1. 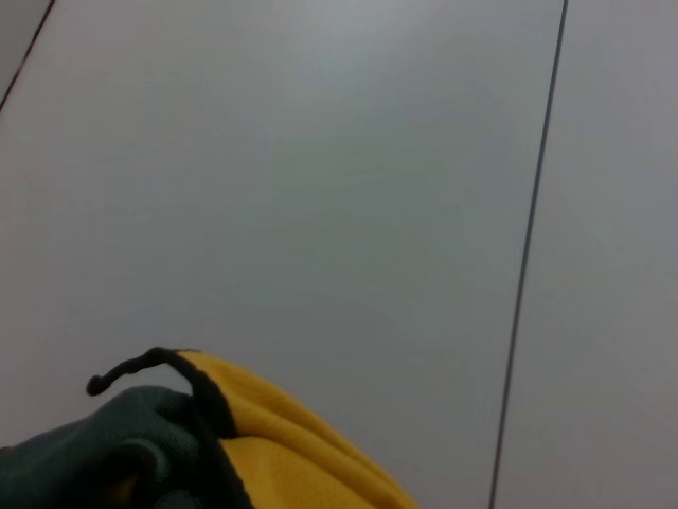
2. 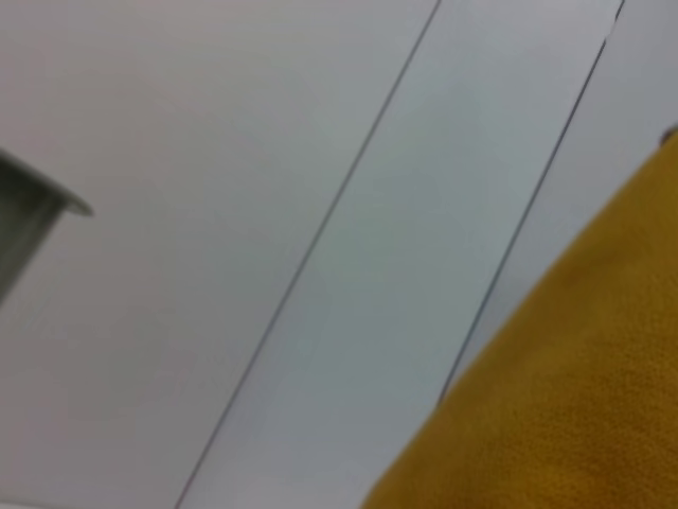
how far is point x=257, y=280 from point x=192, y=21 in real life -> around 21.3 centimetres
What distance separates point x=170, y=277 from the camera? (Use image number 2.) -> around 50.6 centimetres
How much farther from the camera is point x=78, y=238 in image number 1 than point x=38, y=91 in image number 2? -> 7.7 centimetres
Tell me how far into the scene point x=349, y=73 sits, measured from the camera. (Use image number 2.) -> around 56.8 centimetres
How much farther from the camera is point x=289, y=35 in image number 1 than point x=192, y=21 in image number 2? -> 8.7 centimetres
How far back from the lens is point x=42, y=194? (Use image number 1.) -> around 48.8 centimetres
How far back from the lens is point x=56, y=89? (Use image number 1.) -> around 51.7 centimetres
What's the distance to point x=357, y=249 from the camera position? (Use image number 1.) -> around 49.1 centimetres
